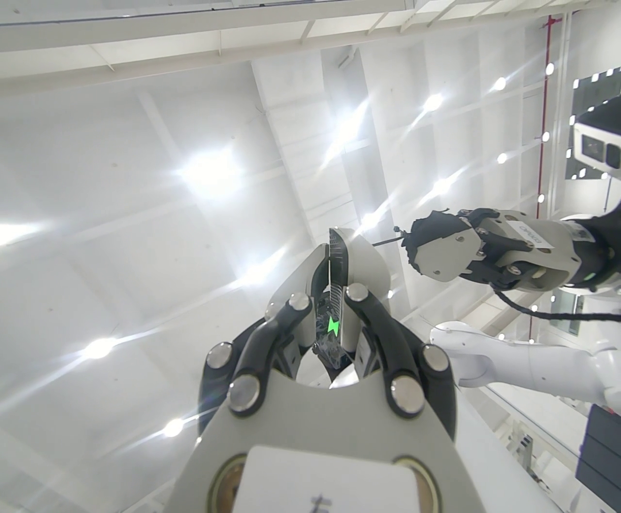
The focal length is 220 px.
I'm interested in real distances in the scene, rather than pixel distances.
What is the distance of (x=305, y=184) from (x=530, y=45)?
432.1cm

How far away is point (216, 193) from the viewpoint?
2.069 metres

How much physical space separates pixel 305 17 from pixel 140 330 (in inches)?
115.59

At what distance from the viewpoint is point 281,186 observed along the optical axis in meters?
2.359

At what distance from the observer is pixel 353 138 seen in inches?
99.53

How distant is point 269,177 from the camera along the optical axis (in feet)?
7.466

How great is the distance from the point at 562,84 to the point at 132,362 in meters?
7.253

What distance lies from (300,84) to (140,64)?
1.206 m

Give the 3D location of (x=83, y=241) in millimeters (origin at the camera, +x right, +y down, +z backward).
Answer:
(-2010, 17, -1769)

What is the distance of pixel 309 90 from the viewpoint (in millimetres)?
2116

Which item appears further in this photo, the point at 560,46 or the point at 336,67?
the point at 560,46

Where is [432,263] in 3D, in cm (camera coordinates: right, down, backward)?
(10.7, 2.5, -22.3)

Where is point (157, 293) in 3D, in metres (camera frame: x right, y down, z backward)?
(-1.664, 0.523, -2.093)

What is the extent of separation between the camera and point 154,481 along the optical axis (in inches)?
99.57

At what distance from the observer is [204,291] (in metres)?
2.238

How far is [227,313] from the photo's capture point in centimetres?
240.4

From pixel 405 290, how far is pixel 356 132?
96.59 inches

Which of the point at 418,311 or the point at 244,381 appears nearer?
the point at 244,381

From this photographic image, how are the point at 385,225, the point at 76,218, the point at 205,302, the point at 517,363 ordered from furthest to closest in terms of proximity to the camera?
the point at 385,225 → the point at 205,302 → the point at 76,218 → the point at 517,363

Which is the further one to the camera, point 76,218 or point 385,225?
point 385,225

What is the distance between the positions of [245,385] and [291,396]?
0.52 inches

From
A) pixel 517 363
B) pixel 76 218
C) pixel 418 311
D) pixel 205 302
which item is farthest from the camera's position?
pixel 418 311

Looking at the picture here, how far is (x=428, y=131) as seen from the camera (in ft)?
9.566
